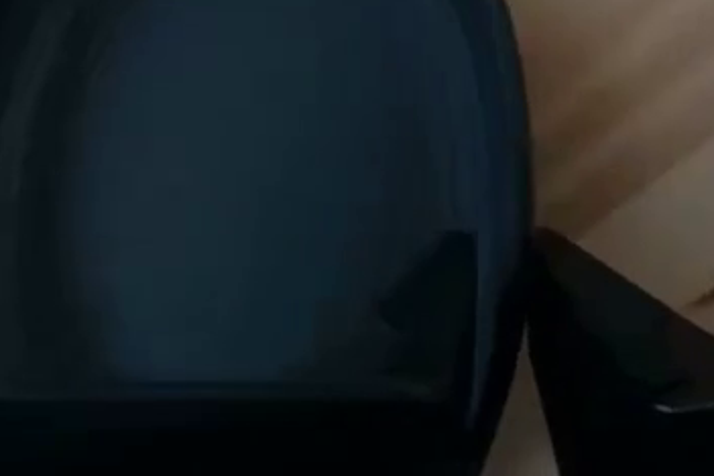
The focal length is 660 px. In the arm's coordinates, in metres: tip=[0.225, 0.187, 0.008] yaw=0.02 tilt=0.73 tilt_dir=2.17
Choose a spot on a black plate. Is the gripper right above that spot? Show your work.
Black plate: pixel (202, 127)
Spot straight below the gripper: (552, 273)
Offset right in the picture ≈ -0.082 m
Offset up in the picture ≈ 0.037 m
Picture right, in the arm's axes = (cos(yaw), sin(yaw)) = (cos(0.02), sin(0.02)) = (1.000, 0.020)
Picture up, in the arm's axes = (-sin(yaw), cos(yaw)) = (-0.020, 1.000)
Move = offset right × picture right + offset up × picture up = -0.082 × (1.000, 0.020) + 0.037 × (-0.020, 1.000) = (-0.083, 0.035) m
Goal = tip + move = (0.225, 0.187) + (-0.083, 0.035) = (0.142, 0.222) m
Length of the move = √((-0.083)² + 0.035²) = 0.090 m
Lined up (within 0.02 m)? 0.090 ≥ 0.02, so no
